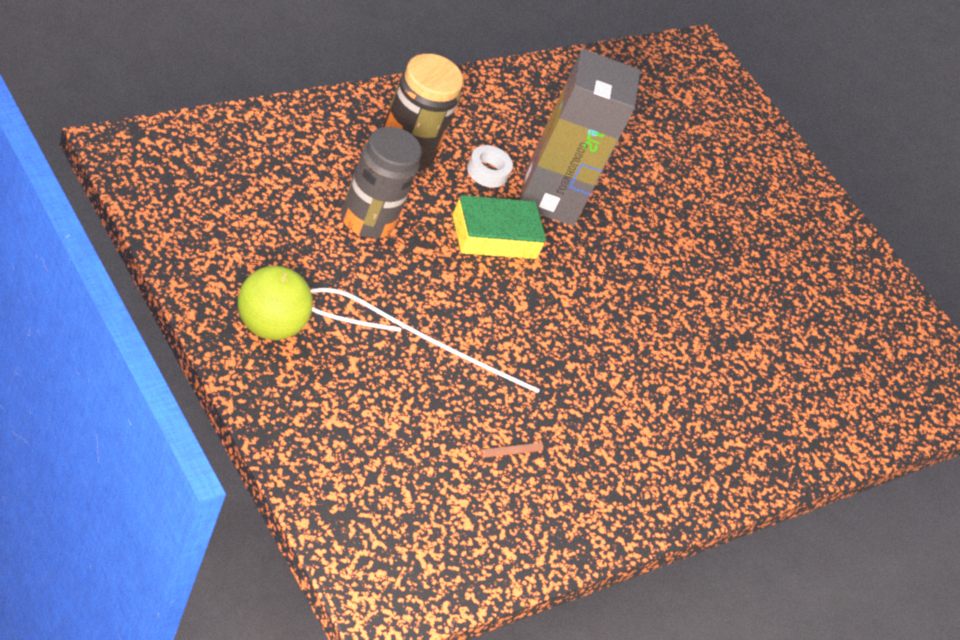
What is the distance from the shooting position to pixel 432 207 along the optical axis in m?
2.062

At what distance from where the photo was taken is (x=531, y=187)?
2082 millimetres

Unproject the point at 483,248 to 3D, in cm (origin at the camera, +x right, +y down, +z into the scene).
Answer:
(0.4, -8.2, 202.7)

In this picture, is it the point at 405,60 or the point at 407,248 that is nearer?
the point at 407,248

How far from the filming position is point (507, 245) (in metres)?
2.030

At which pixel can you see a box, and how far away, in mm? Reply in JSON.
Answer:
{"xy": [580, 136], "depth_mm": 2016}

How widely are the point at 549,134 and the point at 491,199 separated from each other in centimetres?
10.0

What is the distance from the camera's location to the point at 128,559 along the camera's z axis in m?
1.339

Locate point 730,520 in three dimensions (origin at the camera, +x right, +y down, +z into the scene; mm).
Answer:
(268, 215, 1894)

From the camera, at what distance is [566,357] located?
1.974 meters

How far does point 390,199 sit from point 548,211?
0.786ft

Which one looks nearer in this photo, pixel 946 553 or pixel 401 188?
pixel 401 188

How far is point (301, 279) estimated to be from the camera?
6.023 feet

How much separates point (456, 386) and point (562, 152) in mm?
323

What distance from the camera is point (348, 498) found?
1757mm

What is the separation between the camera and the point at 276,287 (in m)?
1.811

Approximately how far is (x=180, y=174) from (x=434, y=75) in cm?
30.8

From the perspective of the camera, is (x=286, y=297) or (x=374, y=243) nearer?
(x=286, y=297)
